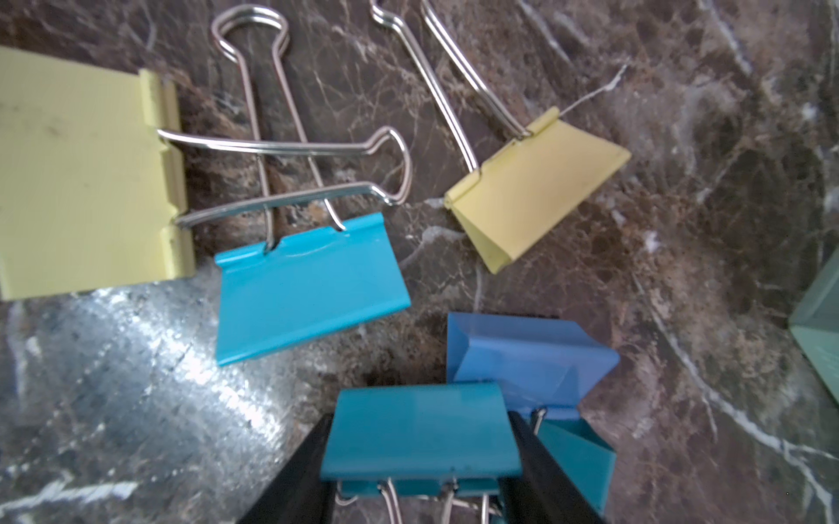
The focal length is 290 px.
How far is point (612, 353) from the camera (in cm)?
9.6
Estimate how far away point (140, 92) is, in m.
0.075
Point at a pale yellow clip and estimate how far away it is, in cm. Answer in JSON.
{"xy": [91, 175], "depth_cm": 7.0}
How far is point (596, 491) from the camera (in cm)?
9.8
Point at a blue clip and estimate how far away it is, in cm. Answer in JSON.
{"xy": [327, 282], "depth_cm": 8.4}
